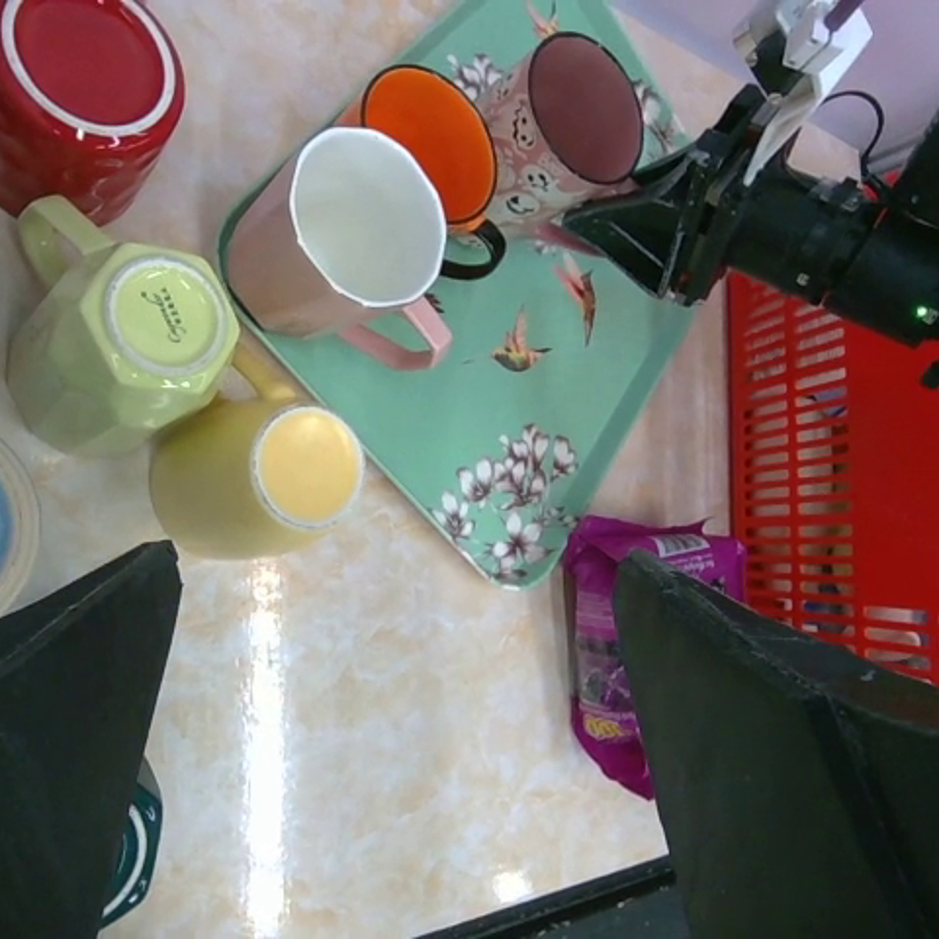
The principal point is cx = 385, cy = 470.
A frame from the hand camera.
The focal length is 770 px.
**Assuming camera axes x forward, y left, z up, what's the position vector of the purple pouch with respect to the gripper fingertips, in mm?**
(357, -144, -146)

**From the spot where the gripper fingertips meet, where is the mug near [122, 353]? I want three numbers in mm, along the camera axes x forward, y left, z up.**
(134, 99, 63)

